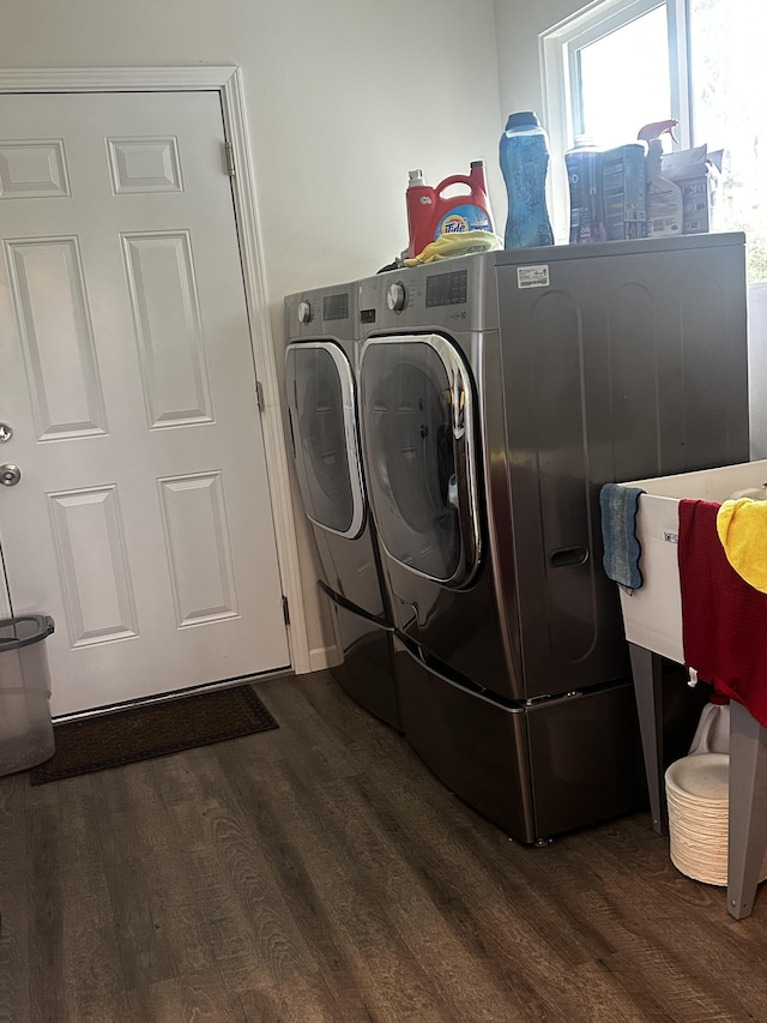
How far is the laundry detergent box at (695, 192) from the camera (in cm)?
209.0
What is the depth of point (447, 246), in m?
2.207
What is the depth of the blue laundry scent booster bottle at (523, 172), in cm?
212.9
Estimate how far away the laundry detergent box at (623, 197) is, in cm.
207.6
